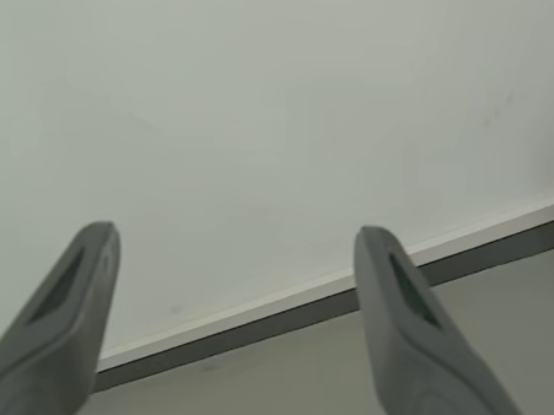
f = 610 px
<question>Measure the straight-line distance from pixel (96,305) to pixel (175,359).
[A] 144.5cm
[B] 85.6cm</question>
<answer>B</answer>
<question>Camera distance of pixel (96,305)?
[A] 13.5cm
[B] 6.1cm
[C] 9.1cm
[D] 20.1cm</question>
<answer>C</answer>
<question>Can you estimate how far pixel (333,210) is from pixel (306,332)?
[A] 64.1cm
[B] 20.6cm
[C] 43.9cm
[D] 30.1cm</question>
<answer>B</answer>
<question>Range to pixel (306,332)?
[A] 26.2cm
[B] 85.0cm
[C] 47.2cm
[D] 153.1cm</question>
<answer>B</answer>
